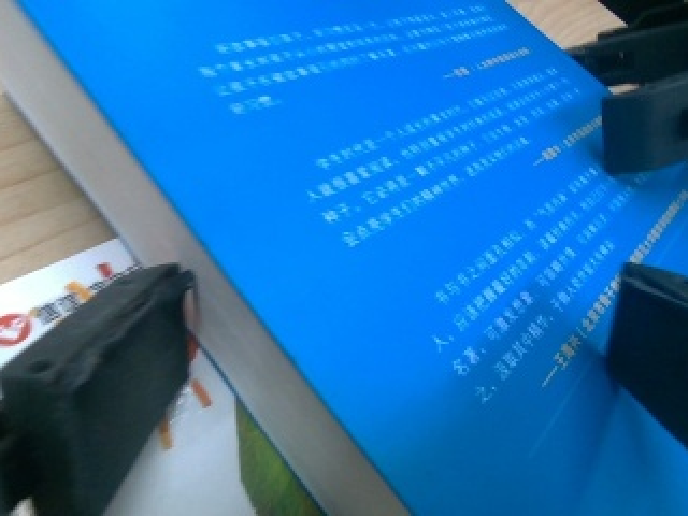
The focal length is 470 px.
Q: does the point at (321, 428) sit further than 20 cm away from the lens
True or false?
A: False
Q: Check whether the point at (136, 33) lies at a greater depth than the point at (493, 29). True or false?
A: False
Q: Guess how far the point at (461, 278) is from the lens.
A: 9 cm.
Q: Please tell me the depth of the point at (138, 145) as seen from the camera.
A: Looks like 8 cm.
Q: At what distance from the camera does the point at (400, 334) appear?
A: Somewhere near 8 cm.
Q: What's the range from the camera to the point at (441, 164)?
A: About 11 cm from the camera.
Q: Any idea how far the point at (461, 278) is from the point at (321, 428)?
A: approx 4 cm
